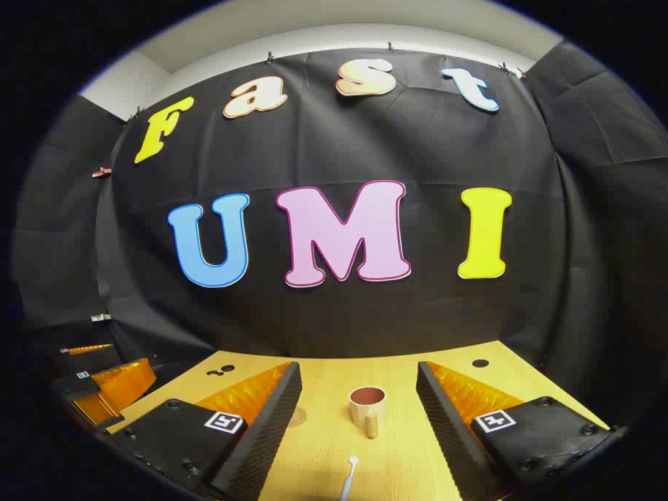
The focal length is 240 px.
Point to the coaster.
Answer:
(297, 415)

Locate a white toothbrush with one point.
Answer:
(347, 484)

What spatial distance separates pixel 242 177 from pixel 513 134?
0.90m

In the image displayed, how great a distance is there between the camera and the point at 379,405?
1.104ft

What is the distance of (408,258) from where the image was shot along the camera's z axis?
625 mm

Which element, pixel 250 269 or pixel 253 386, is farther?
pixel 250 269

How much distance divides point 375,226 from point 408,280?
19.5cm

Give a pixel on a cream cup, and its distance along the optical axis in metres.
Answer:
(368, 407), 0.332 metres

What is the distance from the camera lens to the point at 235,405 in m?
0.08

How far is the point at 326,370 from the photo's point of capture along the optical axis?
2.108ft

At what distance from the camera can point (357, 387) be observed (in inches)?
20.85

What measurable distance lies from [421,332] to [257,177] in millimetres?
729

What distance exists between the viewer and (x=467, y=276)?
23.98 inches

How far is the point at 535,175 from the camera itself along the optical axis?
53.2 cm

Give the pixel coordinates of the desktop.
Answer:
(392, 446)

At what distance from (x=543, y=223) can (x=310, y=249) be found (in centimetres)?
76.8

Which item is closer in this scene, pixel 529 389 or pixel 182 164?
pixel 529 389

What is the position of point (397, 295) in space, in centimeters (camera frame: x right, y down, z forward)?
(18.1, 14.7, 64.5)

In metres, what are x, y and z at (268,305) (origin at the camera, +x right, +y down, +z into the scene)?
(-0.207, 0.190, 0.696)

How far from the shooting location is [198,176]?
64.7 centimetres
